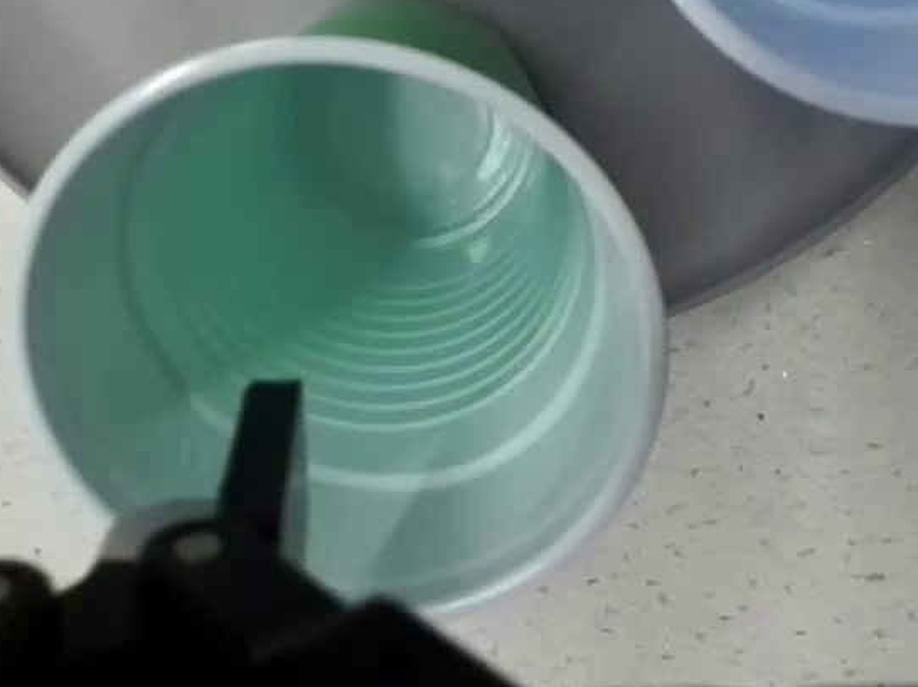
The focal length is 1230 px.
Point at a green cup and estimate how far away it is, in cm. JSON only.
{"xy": [322, 216], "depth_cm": 27.8}
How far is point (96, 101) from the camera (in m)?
0.280
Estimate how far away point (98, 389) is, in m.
0.191
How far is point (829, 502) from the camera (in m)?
0.313
